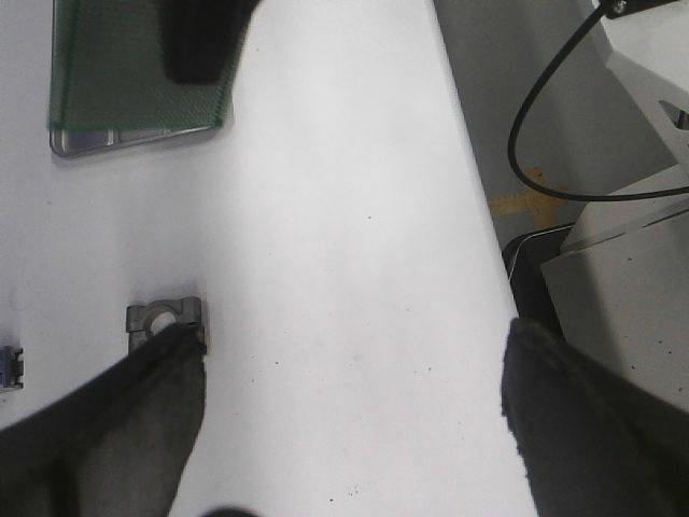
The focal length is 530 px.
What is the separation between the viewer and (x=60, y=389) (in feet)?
1.240

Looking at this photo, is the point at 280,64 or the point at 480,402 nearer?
the point at 480,402

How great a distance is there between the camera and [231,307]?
0.378 m

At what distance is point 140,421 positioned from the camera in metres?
0.085

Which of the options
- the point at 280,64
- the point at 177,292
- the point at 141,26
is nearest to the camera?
the point at 141,26

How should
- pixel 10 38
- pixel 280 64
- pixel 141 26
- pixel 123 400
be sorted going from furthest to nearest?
pixel 10 38 → pixel 280 64 → pixel 141 26 → pixel 123 400

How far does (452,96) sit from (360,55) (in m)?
0.083

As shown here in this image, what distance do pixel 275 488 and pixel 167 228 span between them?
20.0 centimetres

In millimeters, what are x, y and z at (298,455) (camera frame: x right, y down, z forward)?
(-30, 143, 344)

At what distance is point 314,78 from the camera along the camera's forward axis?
0.424 m

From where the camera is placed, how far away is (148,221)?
0.407 meters

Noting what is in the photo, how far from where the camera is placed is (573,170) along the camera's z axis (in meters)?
1.116

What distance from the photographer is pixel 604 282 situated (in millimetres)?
733

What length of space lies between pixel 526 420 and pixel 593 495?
2.3 centimetres

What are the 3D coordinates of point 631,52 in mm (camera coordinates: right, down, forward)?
(204, -130, 380)

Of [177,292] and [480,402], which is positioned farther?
[177,292]

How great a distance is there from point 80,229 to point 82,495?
0.385m

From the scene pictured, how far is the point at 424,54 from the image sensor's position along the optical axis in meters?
0.415

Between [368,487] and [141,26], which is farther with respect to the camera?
[368,487]

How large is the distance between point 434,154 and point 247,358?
0.198 metres

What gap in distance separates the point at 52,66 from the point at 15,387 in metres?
0.270

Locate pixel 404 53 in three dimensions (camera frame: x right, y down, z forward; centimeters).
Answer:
(4.6, -14.3, 41.9)

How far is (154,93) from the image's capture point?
21.7 centimetres
